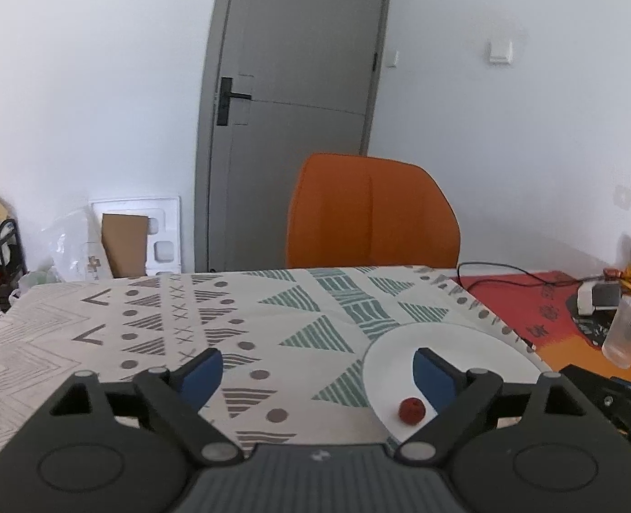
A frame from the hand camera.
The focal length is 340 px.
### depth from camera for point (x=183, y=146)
about 145.7 centimetres

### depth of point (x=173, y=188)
about 152.1 centimetres

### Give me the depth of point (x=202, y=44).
about 128.3 centimetres

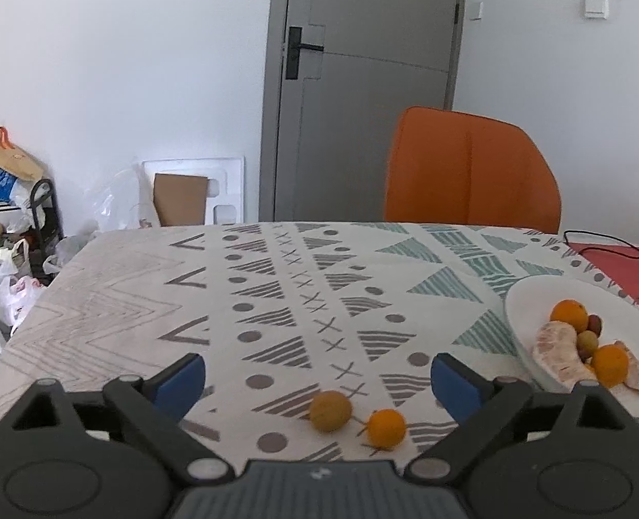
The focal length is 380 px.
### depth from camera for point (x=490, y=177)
about 81.2 centimetres

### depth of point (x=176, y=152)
about 153.9 centimetres

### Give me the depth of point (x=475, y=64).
about 143.6 centimetres

